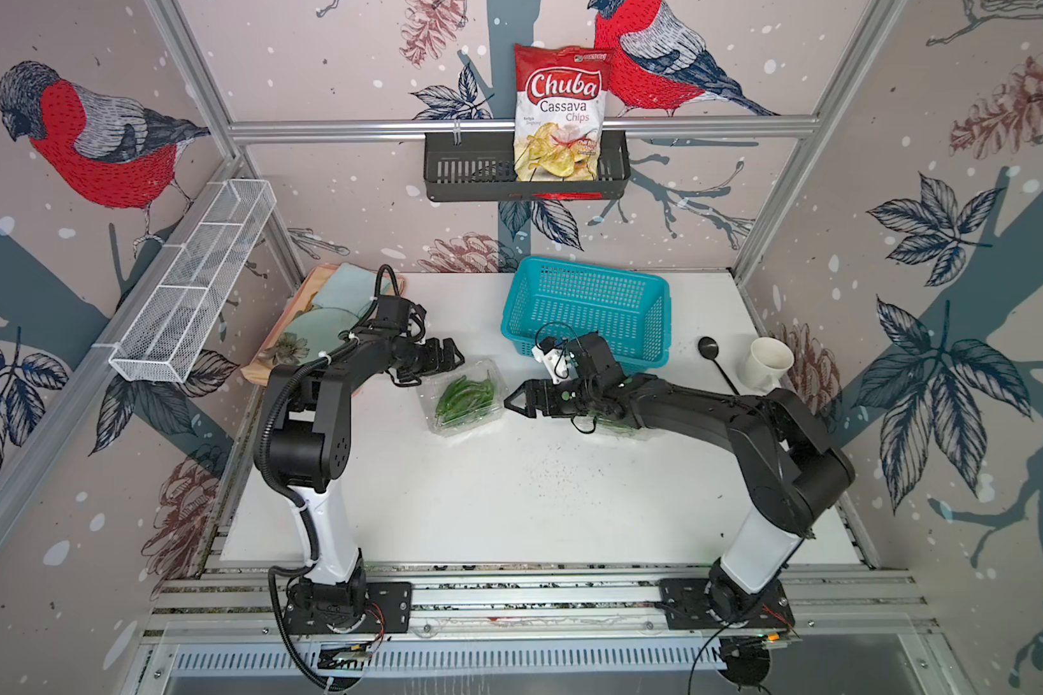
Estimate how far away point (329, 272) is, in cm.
121.0
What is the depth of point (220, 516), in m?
0.887
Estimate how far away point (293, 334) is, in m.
1.090
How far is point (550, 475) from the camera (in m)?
0.888
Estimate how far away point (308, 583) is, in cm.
63.5
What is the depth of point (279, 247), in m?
1.152
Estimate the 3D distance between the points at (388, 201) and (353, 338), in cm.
53.6
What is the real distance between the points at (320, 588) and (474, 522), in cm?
28.8
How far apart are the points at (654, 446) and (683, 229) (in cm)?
56.1
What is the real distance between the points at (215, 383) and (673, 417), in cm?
85.5
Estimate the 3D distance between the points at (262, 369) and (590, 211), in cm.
84.3
